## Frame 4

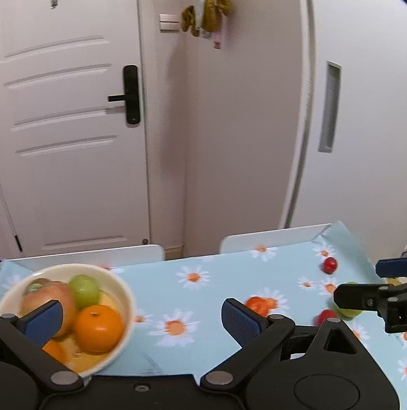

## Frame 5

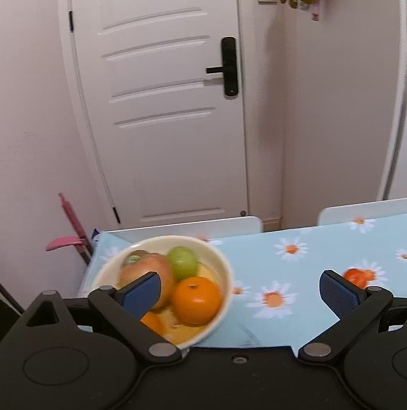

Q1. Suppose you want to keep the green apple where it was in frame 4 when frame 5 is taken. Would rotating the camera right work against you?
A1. no

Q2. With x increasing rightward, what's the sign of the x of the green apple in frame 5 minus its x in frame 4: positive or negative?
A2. positive

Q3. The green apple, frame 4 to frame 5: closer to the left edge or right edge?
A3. right edge

